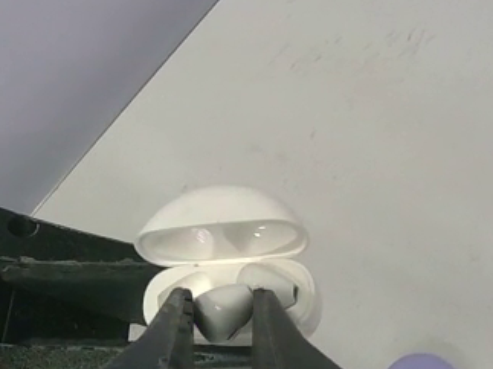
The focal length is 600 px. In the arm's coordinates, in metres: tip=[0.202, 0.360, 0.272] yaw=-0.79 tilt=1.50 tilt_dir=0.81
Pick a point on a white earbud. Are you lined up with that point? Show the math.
White earbud: pixel (226, 310)
Going straight down, the gripper lands at: (230, 309)
Offset right in the image ≈ -0.002 m
Offset up in the image ≈ 0.001 m
Image right, in the arm's axes = (cos(yaw), sin(yaw)) = (cos(-0.79), sin(-0.79)) = (0.704, -0.710)
Image up, in the arm's axes = (-sin(yaw), cos(yaw)) = (0.710, 0.704)
Move = offset right × image right + offset up × image up = -0.002 × (0.704, -0.710) + 0.001 × (0.710, 0.704) = (-0.001, 0.002) m
Goal = tip + move = (0.202, 0.360) + (-0.001, 0.002) = (0.201, 0.362) m
Distance to move = √((-0.001)² + 0.002²) = 0.002 m
Lined up (within 0.02 m)? 0.002 < 0.02, so yes
